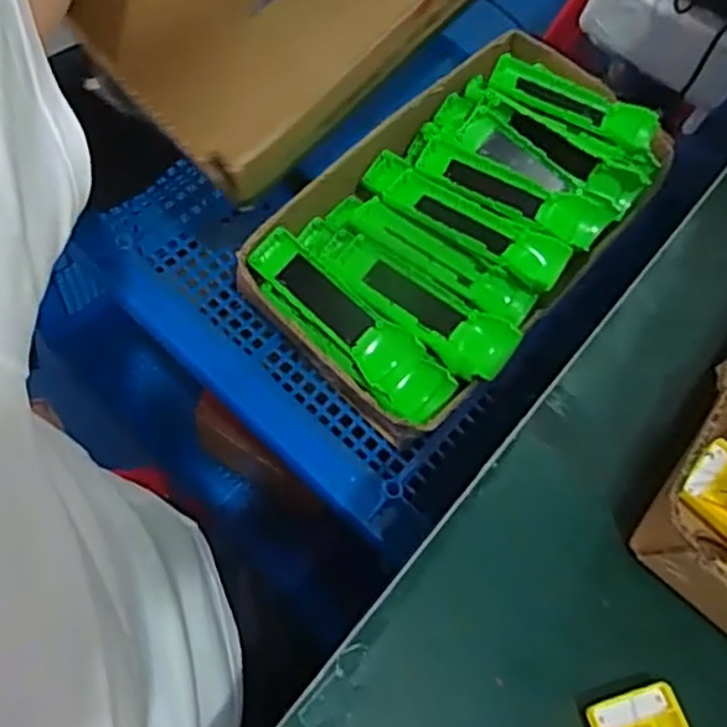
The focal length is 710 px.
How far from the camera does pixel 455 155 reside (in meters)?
0.644

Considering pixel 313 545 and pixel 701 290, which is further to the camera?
pixel 313 545

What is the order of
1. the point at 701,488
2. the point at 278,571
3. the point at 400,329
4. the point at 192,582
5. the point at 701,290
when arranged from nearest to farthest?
the point at 701,488, the point at 192,582, the point at 701,290, the point at 400,329, the point at 278,571

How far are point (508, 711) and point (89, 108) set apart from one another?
0.574 m

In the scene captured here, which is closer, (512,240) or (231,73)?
(231,73)

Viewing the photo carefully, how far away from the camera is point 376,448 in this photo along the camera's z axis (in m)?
0.622

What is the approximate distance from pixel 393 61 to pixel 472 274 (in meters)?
0.201

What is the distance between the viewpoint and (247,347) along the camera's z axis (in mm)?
635

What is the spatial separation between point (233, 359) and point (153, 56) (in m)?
0.262

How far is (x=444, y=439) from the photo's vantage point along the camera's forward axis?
2.106ft

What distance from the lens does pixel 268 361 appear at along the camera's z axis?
63.4 cm

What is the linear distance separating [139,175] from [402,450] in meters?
0.363

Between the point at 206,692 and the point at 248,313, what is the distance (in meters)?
0.322

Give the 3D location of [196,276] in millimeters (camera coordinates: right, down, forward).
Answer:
(-158, -83, 660)

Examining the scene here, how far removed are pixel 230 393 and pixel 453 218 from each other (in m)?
0.247

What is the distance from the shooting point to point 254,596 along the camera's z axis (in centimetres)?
105.7

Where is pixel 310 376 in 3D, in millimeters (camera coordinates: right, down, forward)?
(-47, 10, 635)

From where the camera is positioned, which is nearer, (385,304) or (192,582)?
(192,582)

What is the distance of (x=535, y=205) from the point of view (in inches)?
25.13

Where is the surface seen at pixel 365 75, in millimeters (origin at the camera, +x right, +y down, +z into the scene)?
(1, -196, 466)

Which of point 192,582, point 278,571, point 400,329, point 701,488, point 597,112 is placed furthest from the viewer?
point 278,571

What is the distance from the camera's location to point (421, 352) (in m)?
0.574

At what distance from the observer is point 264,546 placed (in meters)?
1.079
